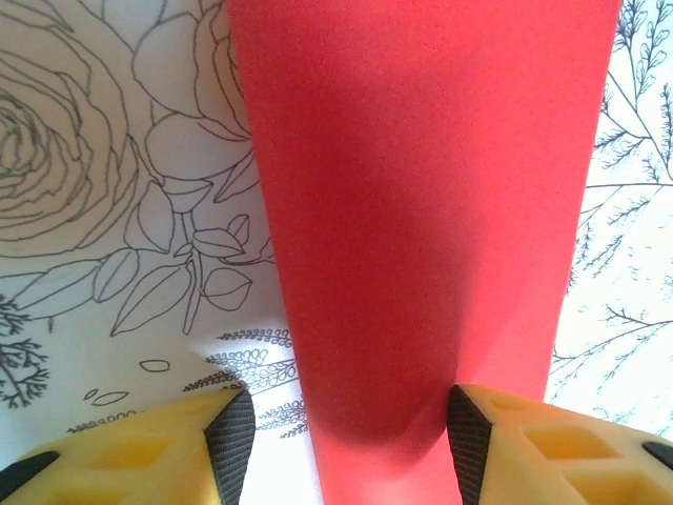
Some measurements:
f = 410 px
Distance, the spot at (603, 73) to the paper at (421, 210)?
About 56 mm
Measure how far the spot at (244, 406) and the spot at (466, 440) are from each other.
About 46 mm
I need the actual distance from the spot at (487, 130) to the spot at (419, 256), not the on-screen one.
About 29 mm
